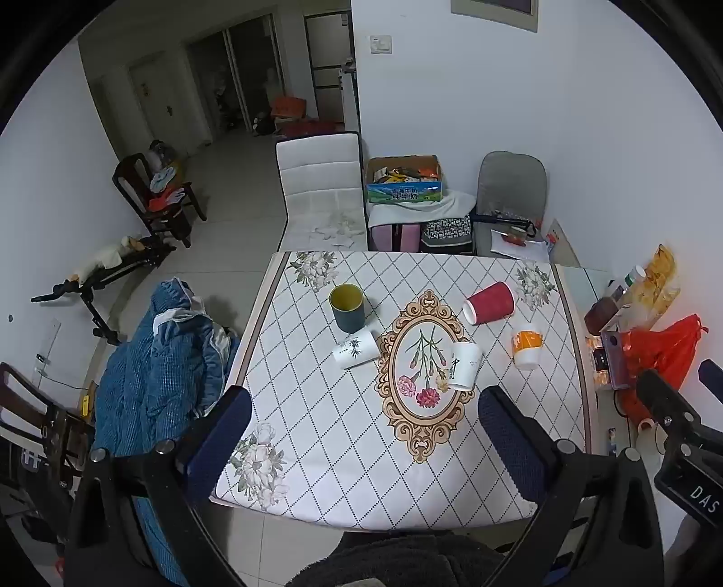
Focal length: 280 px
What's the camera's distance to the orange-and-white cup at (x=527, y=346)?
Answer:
Measured from the camera, the orange-and-white cup at (x=527, y=346) is 517 mm away.
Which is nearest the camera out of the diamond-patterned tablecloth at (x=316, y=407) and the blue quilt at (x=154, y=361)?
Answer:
Looking at the diamond-patterned tablecloth at (x=316, y=407) and the blue quilt at (x=154, y=361), what sits nearer the lens is the diamond-patterned tablecloth.
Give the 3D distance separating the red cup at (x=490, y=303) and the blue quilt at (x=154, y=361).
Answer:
Straight-line distance, the red cup at (x=490, y=303) to the blue quilt at (x=154, y=361): 1134 mm.
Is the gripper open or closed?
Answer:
It is open.
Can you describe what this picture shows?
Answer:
A gripper with dark jaws is held over a table with a patterned cloth and several cups, in a room with chairs and a blue quilt.
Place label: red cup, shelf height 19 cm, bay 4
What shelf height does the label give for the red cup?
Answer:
The label gives a shelf height of 19 cm.
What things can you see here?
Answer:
I can see cups, a table with a patterned cloth, chairs, a blue quilt, a box of packets, a red plastic bag and a gripper.
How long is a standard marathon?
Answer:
About 42.2 kilometres
